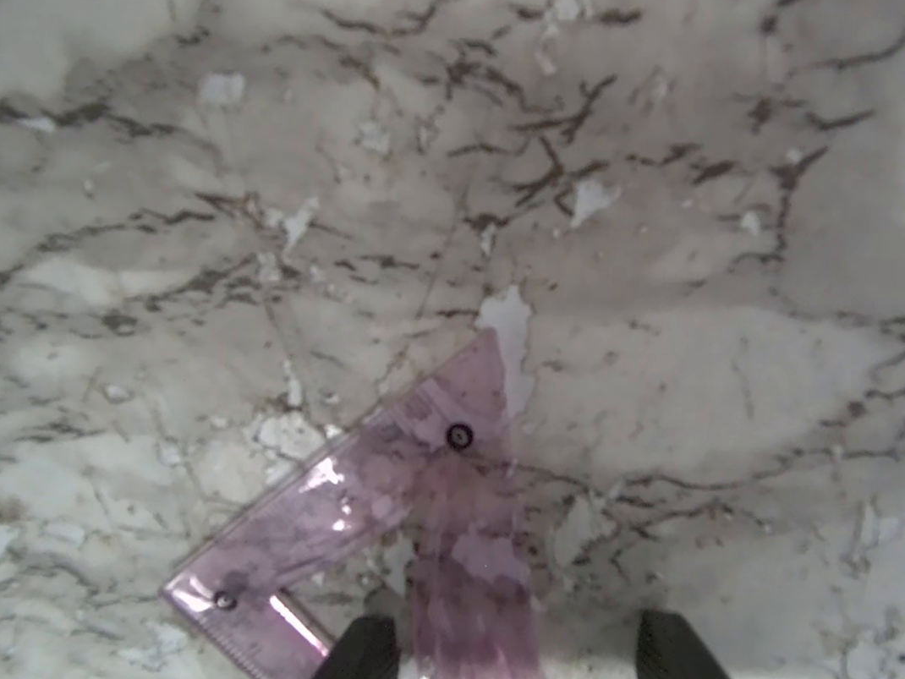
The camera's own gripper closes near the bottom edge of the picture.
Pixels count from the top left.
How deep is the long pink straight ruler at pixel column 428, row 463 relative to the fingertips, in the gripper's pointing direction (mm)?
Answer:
around 7 mm
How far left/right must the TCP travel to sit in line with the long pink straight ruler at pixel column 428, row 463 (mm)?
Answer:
12 mm left
